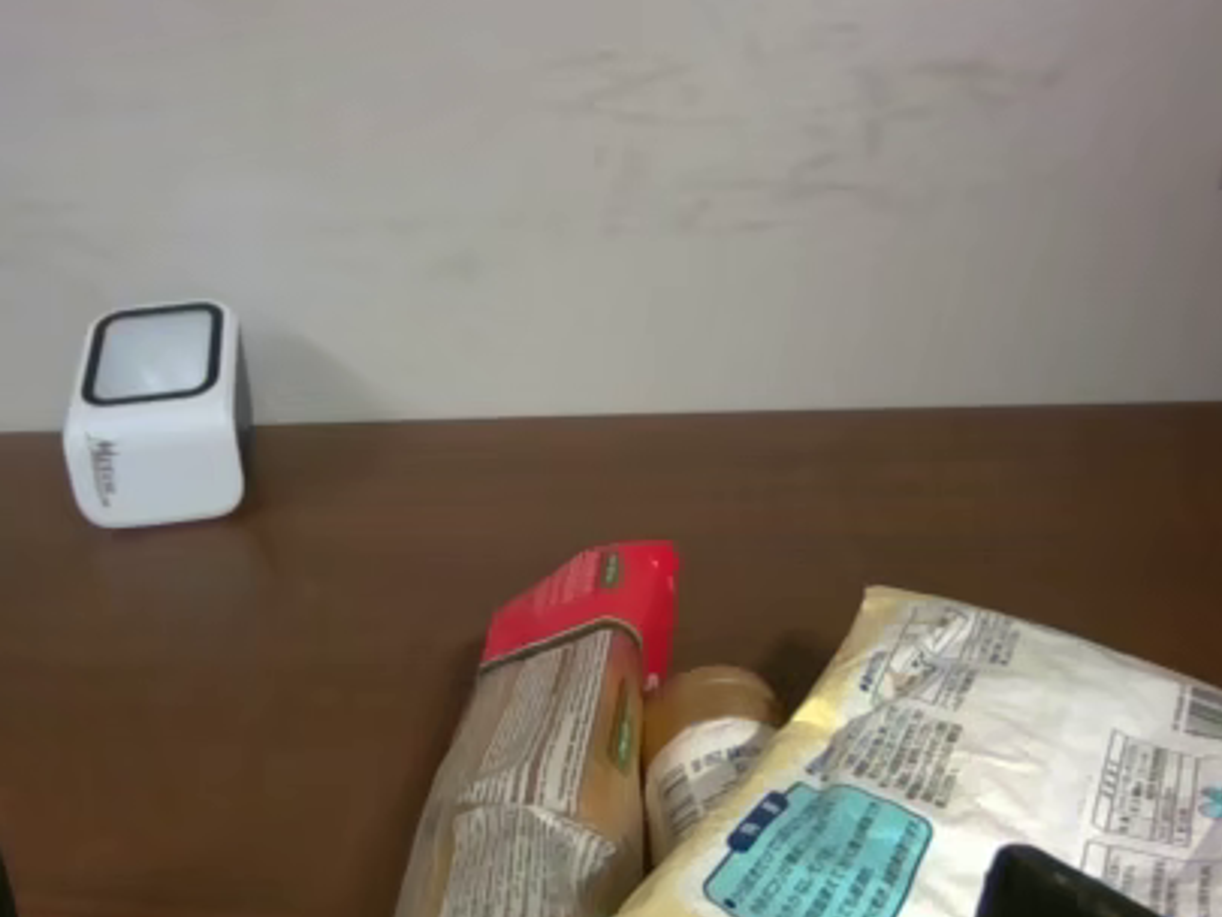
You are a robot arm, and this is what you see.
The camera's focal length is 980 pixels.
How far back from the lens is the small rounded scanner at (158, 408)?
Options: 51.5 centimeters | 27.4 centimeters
51.5 centimeters
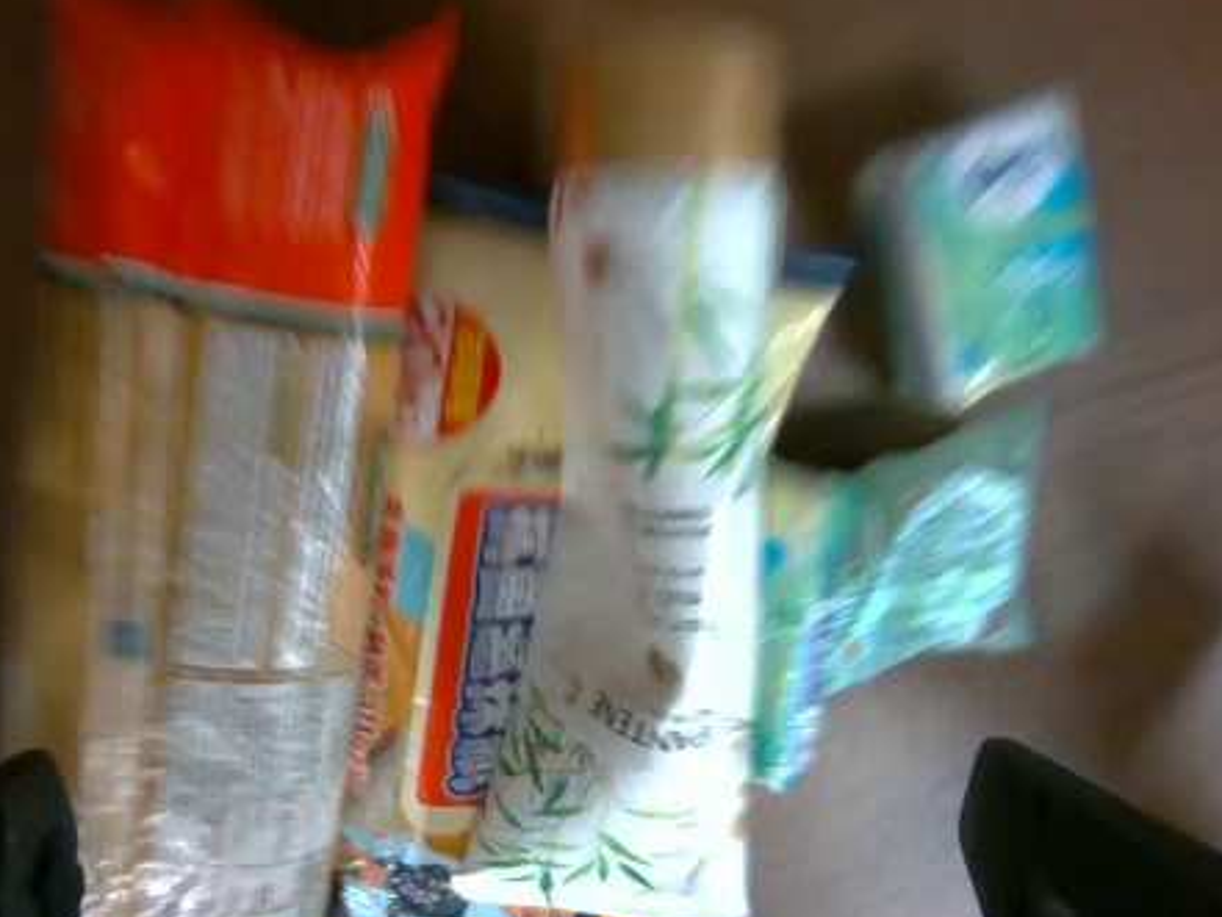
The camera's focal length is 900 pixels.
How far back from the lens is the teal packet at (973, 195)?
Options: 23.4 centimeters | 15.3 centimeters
23.4 centimeters
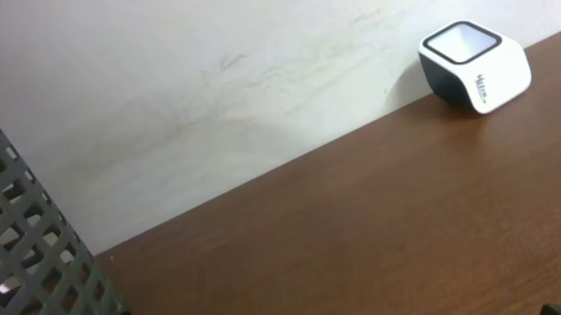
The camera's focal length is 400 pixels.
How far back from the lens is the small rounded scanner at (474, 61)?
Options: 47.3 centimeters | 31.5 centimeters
47.3 centimeters
